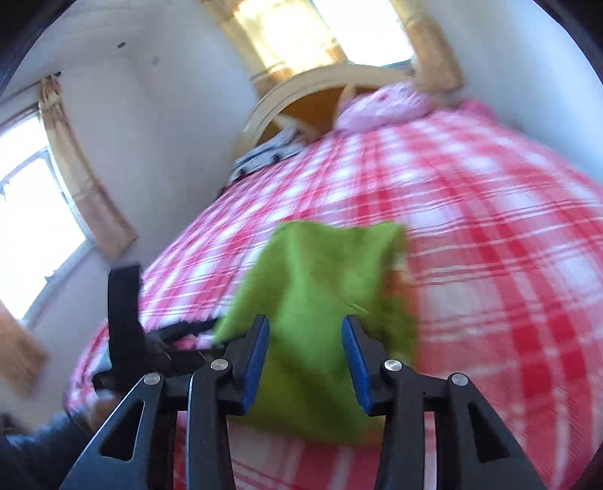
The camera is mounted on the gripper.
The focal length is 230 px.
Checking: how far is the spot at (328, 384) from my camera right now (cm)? 14.7
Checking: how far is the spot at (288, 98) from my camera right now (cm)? 142.0
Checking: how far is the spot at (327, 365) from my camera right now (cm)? 15.3
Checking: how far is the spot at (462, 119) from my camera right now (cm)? 68.2
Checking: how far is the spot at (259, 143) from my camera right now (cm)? 171.0
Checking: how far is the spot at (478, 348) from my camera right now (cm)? 13.4
